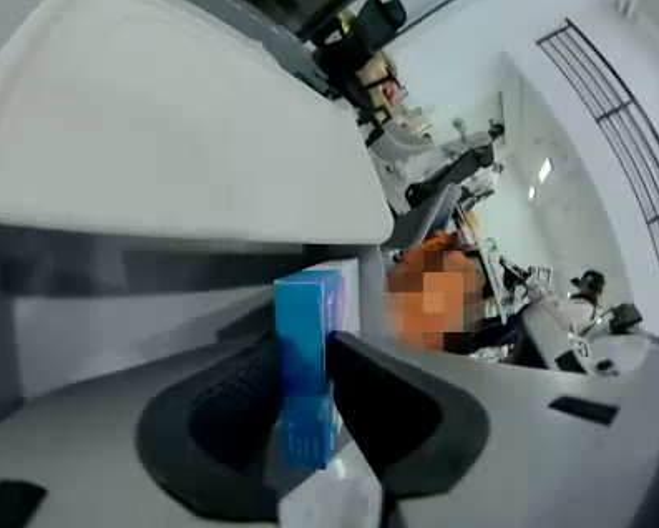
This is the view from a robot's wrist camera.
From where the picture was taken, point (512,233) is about 5.15m away.
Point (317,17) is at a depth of 1.92m.
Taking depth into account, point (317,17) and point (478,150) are 2.23m apart.
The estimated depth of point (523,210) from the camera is 4.92m.
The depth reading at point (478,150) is 1.65m.
